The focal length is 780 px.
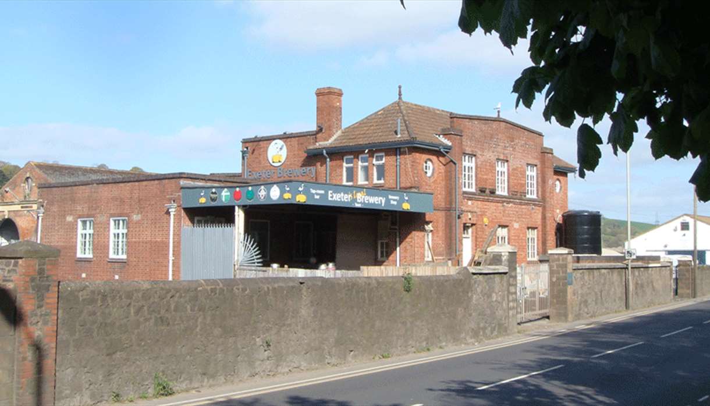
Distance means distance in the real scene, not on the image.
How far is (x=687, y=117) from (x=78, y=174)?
43.9 meters

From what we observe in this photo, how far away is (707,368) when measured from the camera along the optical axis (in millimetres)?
15156

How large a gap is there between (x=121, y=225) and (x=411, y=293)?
16151mm

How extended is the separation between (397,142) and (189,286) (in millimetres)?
21235

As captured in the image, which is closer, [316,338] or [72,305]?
[72,305]

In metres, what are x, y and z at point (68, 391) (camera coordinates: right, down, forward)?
(-4.07, 2.68, 11.08)

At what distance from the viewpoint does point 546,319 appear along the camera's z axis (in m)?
27.2

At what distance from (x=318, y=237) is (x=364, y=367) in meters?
19.3

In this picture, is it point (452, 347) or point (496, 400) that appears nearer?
point (496, 400)

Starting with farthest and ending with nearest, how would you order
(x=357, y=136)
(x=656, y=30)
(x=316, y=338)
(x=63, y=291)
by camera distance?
1. (x=357, y=136)
2. (x=316, y=338)
3. (x=63, y=291)
4. (x=656, y=30)

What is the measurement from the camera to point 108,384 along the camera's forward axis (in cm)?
1168

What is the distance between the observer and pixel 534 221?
41.4 m

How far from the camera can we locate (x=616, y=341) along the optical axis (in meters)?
20.6

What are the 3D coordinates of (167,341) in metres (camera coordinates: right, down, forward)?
(-3.05, 2.25, 12.67)

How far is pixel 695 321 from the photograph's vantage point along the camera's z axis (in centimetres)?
2659

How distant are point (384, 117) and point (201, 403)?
84.5 ft

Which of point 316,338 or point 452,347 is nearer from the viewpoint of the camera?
point 316,338

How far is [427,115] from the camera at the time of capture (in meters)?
37.2

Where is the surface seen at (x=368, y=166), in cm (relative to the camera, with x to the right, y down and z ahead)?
(61, -163, 3494)

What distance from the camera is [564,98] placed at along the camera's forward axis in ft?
10.8

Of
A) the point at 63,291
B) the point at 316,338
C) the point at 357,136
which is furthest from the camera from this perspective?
the point at 357,136

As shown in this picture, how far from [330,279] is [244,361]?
2.95 metres

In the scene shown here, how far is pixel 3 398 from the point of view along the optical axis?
10.2 meters
